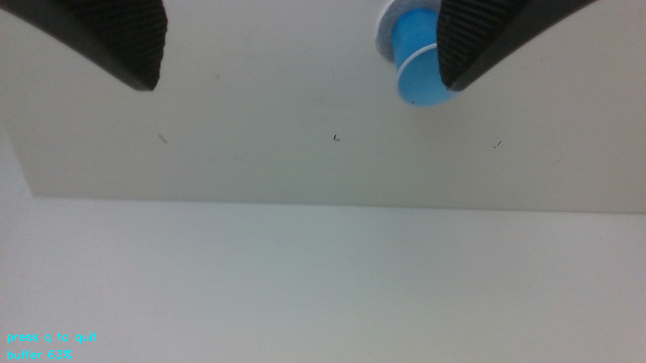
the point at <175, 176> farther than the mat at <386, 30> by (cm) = 15.5
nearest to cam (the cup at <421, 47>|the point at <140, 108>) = cup at <421, 47>
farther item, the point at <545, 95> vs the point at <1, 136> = point at <1, 136>
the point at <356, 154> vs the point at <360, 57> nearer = point at <360, 57>
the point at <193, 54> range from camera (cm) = 47.0
